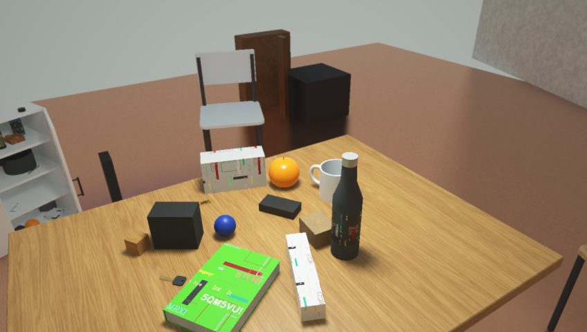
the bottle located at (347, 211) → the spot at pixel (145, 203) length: 0.548 m
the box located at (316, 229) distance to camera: 0.867 m
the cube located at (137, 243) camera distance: 0.847 m
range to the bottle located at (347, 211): 0.779 m
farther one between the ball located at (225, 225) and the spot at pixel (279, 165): the spot at pixel (279, 165)
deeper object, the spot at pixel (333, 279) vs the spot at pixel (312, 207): the spot at pixel (312, 207)
